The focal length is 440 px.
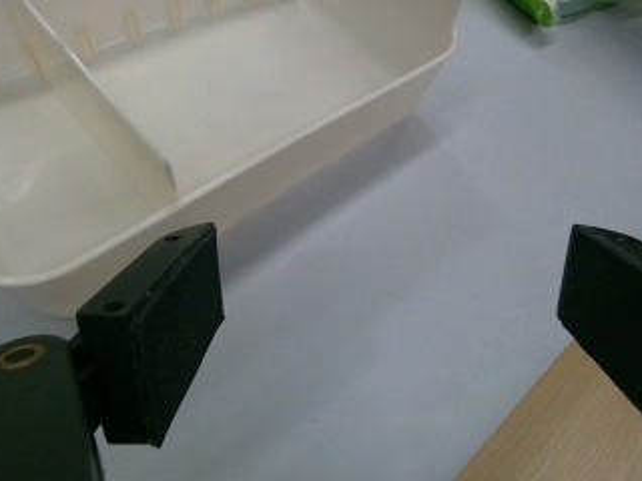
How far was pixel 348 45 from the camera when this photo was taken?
27.2 centimetres

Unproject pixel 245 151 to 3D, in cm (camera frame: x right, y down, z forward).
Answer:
(-3.8, -4.5, 22.4)

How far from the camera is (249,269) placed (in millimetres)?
195

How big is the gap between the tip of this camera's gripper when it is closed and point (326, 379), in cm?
8.2

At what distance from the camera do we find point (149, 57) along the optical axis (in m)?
0.24

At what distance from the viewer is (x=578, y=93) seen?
29.3 centimetres

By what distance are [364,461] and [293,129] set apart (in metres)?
0.16

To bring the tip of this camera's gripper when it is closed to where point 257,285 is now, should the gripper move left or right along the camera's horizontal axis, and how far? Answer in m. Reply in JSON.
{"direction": "left", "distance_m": 0.044}

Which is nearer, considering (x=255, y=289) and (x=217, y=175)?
(x=255, y=289)

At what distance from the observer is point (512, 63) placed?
0.30 meters

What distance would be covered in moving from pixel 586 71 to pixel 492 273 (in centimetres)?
20.2

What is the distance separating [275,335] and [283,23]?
0.20 metres

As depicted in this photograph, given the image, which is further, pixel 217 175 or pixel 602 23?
pixel 602 23

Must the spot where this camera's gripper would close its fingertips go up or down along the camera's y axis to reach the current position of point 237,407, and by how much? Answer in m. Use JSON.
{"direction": "down", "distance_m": 0.056}

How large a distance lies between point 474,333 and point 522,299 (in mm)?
34

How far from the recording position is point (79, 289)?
0.437 feet

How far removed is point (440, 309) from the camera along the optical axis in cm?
19.9

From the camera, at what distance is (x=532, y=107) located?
0.914 feet

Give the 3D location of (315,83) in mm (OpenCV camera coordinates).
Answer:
(-2, -92, 254)

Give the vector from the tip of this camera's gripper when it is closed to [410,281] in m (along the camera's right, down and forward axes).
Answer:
(0.026, 0.012, 0.091)

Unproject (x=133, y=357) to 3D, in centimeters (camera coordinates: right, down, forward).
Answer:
(-2.8, 1.7, 6.6)

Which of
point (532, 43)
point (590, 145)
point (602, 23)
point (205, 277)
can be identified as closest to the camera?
point (205, 277)

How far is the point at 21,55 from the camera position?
212 mm

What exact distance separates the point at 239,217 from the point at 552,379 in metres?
0.16

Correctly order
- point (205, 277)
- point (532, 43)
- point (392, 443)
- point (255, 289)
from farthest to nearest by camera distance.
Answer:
point (532, 43) → point (255, 289) → point (392, 443) → point (205, 277)
